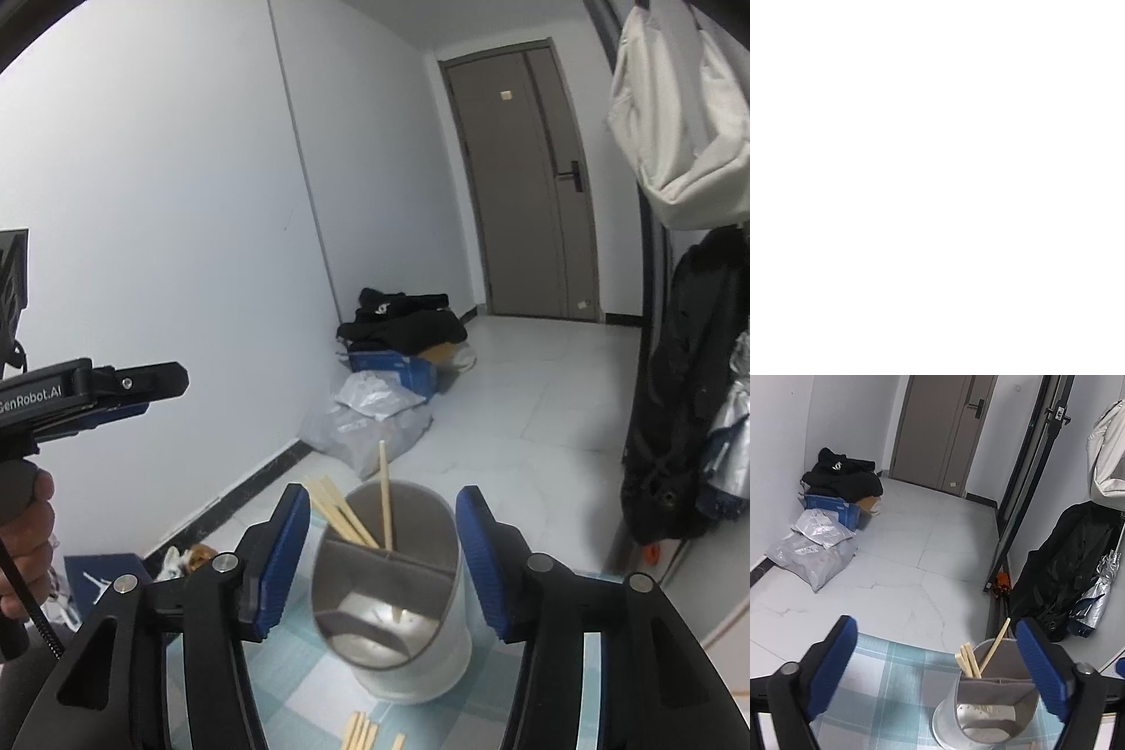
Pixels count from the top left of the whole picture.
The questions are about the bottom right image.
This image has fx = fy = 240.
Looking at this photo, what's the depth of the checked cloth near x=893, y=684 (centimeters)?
In camera coordinates, the checked cloth near x=893, y=684 has a depth of 35.8 centimeters.
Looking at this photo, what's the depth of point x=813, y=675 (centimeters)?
In camera coordinates, point x=813, y=675 has a depth of 6.5 centimeters.
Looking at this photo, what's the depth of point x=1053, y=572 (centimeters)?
In camera coordinates, point x=1053, y=572 has a depth of 53.6 centimeters.
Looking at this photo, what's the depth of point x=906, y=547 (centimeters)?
In camera coordinates, point x=906, y=547 has a depth of 148.5 centimeters.
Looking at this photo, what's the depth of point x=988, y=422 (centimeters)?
In camera coordinates, point x=988, y=422 has a depth of 206.3 centimeters.
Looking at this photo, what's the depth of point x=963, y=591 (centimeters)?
In camera coordinates, point x=963, y=591 has a depth of 127.3 centimeters.
